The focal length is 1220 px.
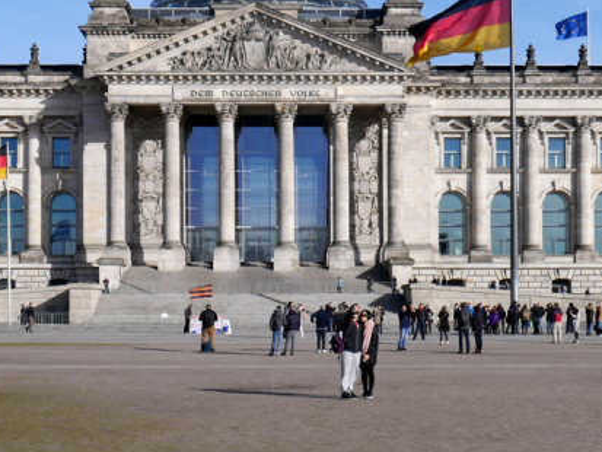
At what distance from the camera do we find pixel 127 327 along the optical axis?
6267 cm

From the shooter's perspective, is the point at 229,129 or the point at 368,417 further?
the point at 229,129

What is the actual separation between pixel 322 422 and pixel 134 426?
3246 millimetres

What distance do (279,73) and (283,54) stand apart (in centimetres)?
138

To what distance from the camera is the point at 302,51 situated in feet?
254

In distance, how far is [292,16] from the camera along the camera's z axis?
77364mm

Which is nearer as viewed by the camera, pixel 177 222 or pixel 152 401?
pixel 152 401

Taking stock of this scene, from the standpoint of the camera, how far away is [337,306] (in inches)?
2461

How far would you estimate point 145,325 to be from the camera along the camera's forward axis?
6316cm

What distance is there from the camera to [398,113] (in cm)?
7824

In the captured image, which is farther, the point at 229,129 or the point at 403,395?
the point at 229,129

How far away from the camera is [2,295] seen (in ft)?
225

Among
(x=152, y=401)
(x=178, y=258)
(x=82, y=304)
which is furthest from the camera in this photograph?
(x=178, y=258)

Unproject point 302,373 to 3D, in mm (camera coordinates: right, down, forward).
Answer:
(27, 3876, 32788)

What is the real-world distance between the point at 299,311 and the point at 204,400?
19.3m

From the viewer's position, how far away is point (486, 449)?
57.6 ft

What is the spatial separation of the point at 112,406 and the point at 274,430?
14.9ft

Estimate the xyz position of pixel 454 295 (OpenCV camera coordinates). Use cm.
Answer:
(829, 371, 6731)

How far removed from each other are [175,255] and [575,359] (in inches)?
1683

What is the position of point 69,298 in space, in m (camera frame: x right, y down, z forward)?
(-12.63, 3.90, 66.89)

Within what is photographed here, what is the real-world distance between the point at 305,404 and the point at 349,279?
49885 mm

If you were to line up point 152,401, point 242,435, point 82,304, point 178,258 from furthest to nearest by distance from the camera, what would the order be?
point 178,258 > point 82,304 > point 152,401 > point 242,435

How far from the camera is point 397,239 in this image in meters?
79.3
